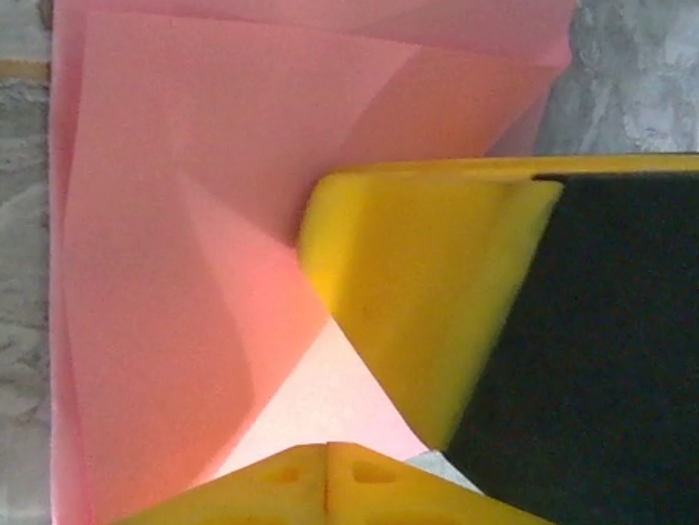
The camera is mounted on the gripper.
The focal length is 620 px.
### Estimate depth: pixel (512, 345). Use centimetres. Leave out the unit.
7.0

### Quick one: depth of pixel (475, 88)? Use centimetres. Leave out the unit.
11.2

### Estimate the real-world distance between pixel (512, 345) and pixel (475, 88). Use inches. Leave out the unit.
2.3

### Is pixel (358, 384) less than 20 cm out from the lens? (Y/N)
Y

